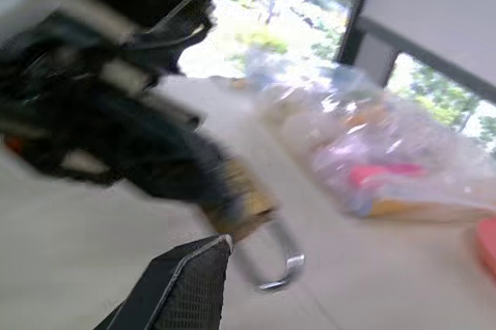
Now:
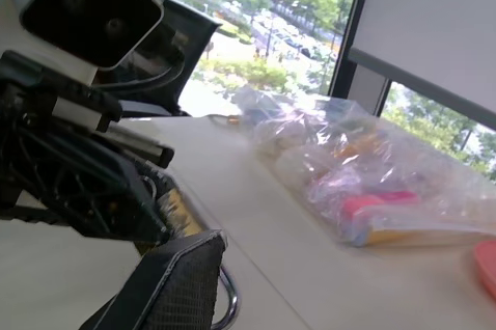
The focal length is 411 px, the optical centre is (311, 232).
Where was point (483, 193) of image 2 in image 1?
[486, 172]
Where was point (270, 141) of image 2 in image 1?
[275, 106]
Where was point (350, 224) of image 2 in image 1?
[355, 193]
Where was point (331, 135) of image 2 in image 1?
[338, 103]
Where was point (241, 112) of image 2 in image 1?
[246, 75]
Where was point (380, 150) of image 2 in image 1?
[386, 122]
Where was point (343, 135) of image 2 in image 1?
[350, 104]
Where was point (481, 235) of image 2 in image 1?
[485, 212]
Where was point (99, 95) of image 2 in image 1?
moved
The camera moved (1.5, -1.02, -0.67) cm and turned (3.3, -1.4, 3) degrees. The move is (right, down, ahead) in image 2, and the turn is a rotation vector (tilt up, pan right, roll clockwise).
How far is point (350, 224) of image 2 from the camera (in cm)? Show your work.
Same point in image 1: (355, 193)
Lens distortion: small
Without the rotation = (355, 193) rotated by (-3.3, 1.4, -3) degrees = (364, 214)
Parallax in x = 364 - 350 = 14 px
Pixels from centre = 364 - 311 = 53 px
Depth = (focal length * move right - pixels from centre * move ahead) / parallax = (411 * 1.5 - 53 * (-0.67)) / 14 = (616.5 - (-35.51)) / 14 = 652.01 / 14 = 46.6 cm
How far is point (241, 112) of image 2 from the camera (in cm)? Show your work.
Same point in image 1: (246, 75)
Lens distortion: small
Without the rotation = (246, 75) rotated by (-3.3, 1.4, -3) degrees = (250, 105)
Parallax in x = 250 - 241 = 9 px, too small to triangulate
Estimated depth: about 66.6 cm
